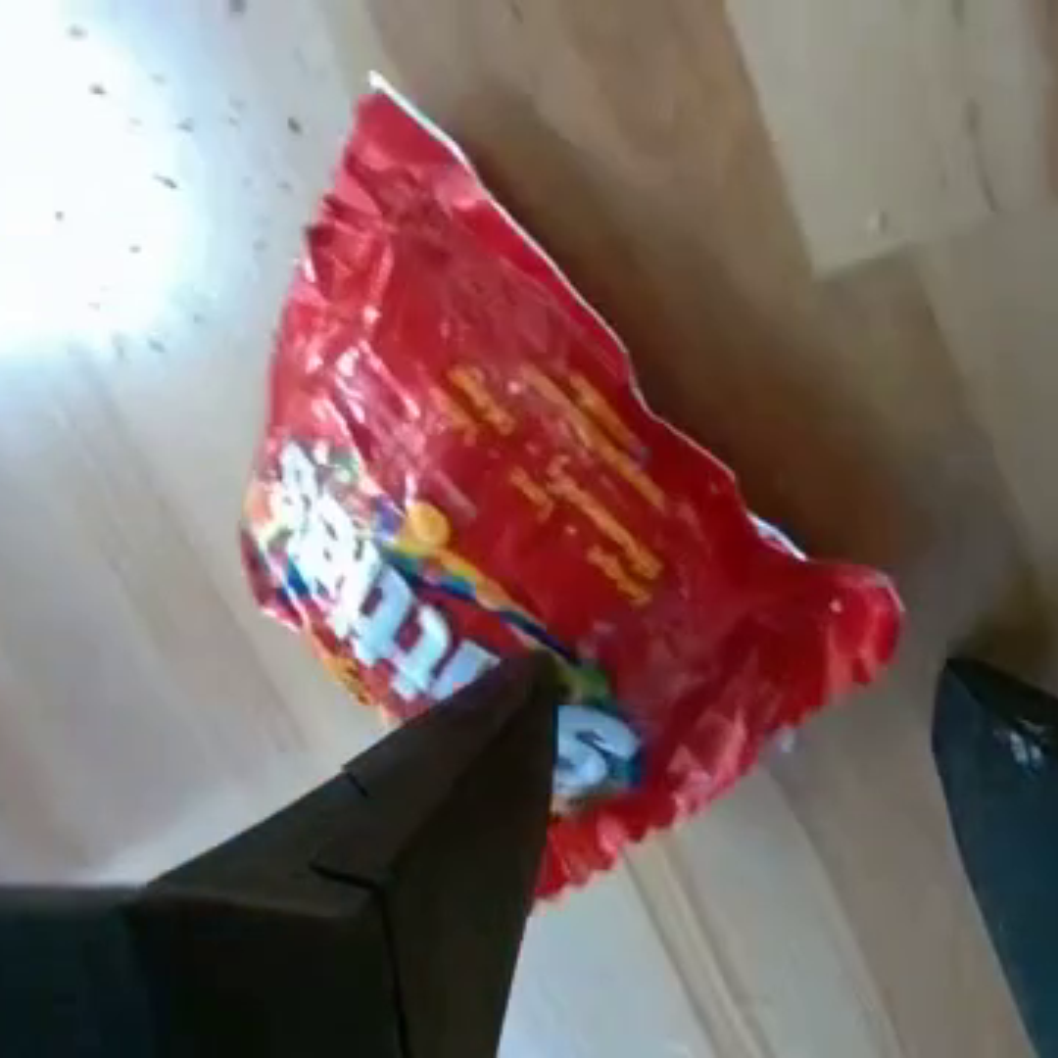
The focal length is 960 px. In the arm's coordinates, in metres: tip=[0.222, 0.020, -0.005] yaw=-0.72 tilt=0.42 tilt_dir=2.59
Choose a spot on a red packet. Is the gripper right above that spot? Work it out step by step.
Red packet: at (530, 621)
Spot straight below the gripper: (758, 703)
Error right in the picture: about -0.023 m
Error up in the picture: about 0.011 m
Picture right, in the arm's axes = (cos(yaw), sin(yaw)) = (cos(-0.72), sin(-0.72)) = (0.752, -0.659)
Picture up, in the arm's axes = (-sin(yaw), cos(yaw)) = (0.659, 0.752)
Move = error right * picture right + error up * picture up = -0.023 * (0.752, -0.659) + 0.011 * (0.659, 0.752) = (-0.010, 0.023) m
Target = tip + move = (0.222, 0.020) + (-0.010, 0.023) = (0.212, 0.043) m
Length of the move = sqrt((-0.010)^2 + 0.023^2) = 0.025 m
Lined up (within 0.02 m)? 0.025 >= 0.02, so no
